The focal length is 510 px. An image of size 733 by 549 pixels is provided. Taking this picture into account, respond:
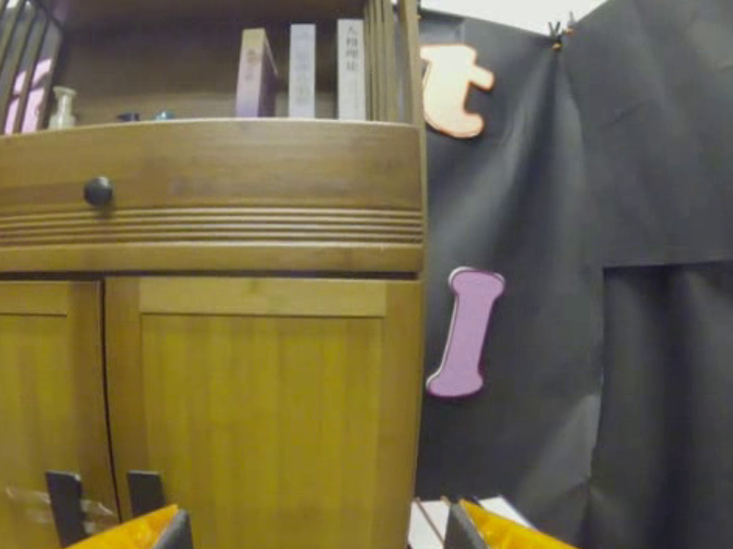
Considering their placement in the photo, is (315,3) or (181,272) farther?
(315,3)

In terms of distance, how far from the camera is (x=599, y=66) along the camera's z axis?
100.1 cm

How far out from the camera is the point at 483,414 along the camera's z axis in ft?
3.409

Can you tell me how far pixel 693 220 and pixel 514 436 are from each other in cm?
65.9

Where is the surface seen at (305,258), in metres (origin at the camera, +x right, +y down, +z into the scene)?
(-0.051, -0.015, 0.416)

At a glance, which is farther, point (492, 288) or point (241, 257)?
point (492, 288)

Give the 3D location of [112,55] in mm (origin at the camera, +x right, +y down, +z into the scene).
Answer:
(-462, -488, 768)

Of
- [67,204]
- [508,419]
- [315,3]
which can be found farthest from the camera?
[508,419]

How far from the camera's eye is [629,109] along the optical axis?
0.923 m

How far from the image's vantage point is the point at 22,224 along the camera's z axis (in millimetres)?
372

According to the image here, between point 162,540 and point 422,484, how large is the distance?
1015 mm

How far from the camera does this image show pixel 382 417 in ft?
1.370

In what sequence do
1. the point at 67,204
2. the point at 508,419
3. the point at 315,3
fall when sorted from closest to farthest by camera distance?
1. the point at 67,204
2. the point at 315,3
3. the point at 508,419

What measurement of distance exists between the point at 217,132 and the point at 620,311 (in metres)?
0.954

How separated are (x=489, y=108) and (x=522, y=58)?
23.0 cm

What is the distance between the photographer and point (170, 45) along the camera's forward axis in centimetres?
79.2

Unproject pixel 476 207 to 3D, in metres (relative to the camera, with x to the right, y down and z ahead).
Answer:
(0.242, -0.168, 1.060)

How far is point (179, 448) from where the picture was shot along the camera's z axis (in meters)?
0.391

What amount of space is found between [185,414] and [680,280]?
0.877 m

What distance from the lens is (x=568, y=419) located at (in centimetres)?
106.2

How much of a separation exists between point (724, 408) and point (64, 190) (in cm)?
101.3

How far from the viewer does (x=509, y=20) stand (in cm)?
115.6

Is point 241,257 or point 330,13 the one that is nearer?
point 241,257
